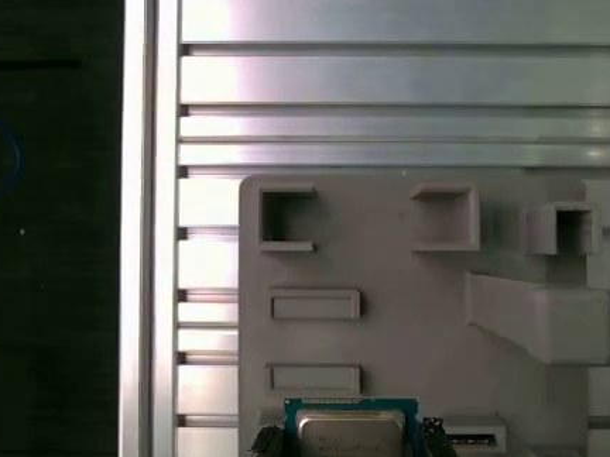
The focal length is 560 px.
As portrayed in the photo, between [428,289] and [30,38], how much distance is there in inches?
48.35

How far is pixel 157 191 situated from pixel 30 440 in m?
1.093

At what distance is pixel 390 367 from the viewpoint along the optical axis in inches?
13.61

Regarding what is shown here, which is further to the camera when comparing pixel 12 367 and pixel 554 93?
pixel 12 367

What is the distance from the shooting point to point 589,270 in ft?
1.149

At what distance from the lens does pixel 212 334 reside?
1.177ft

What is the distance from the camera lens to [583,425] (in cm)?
34.1

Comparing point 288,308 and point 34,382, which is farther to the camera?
point 34,382

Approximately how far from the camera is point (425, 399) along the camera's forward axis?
1.129 feet

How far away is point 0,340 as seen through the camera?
1221 mm

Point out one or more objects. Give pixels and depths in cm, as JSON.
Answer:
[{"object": "mauve-grey tray", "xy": [434, 294], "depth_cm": 34.6}]

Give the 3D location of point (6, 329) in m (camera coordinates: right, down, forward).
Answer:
(-0.649, 0.220, 1.222)

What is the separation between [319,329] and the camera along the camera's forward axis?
1.140 feet

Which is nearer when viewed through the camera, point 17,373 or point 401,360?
point 401,360

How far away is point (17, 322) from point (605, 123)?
122.4 cm

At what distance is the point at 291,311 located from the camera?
341 millimetres

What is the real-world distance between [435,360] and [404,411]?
20.0cm

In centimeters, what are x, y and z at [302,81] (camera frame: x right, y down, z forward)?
(-0.1, -9.5, 36.2)
